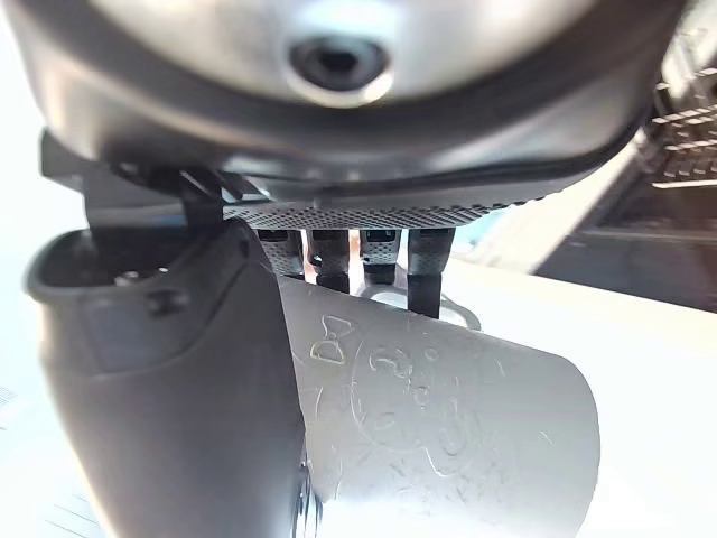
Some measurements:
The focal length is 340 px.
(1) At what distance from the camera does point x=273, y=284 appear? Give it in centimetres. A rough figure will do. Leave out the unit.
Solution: 7
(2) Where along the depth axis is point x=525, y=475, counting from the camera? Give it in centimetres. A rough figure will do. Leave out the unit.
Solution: 9
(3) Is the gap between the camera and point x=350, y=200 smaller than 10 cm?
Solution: yes
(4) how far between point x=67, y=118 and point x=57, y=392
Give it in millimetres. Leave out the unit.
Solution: 37
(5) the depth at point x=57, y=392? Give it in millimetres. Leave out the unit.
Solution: 45
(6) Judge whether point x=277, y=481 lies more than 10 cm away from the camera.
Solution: no
